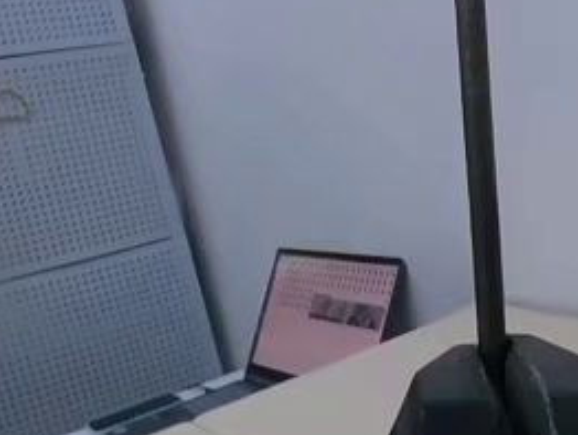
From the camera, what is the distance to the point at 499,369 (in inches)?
3.48

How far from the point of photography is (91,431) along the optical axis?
1123 mm

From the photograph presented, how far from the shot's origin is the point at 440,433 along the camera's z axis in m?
0.071

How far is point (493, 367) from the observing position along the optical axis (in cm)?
8.9

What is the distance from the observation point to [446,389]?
7.8 centimetres

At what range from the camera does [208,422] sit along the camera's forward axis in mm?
798

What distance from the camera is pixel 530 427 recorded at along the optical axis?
2.95 inches

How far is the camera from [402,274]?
1026mm
